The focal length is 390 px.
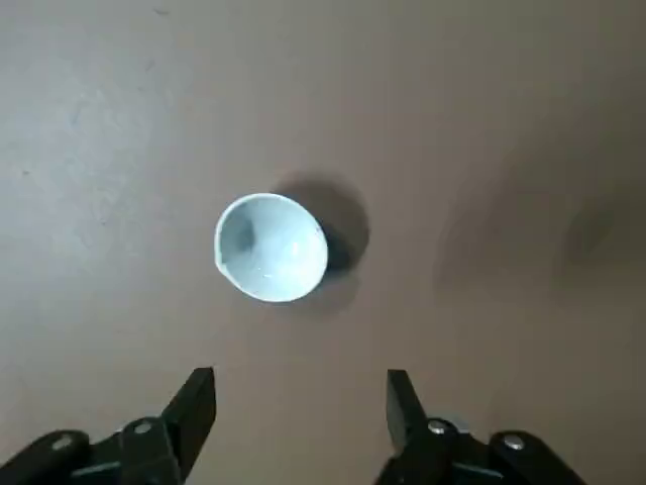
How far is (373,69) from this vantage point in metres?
0.201

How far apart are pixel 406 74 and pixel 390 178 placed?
0.054m

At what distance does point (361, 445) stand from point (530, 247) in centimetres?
19.0

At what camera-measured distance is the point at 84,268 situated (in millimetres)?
279

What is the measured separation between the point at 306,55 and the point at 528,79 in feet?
0.368

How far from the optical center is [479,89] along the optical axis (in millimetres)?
196

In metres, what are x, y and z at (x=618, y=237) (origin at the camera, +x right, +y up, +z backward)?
(0.160, 0.003, -0.210)

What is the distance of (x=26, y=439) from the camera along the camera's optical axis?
361 mm

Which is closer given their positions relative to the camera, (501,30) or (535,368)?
(501,30)

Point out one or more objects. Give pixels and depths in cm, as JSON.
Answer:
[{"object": "cup", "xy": [272, 249], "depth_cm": 24.1}]

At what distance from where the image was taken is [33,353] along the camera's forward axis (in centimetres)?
31.9

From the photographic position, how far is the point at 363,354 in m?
0.266

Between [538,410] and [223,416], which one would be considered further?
[223,416]

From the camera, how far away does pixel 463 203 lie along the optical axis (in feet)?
0.716

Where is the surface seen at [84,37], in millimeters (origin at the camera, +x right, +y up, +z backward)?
(-136, 117, -219)

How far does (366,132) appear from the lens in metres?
0.213

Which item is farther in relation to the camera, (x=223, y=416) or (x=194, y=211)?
(x=223, y=416)

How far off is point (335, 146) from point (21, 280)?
260 mm
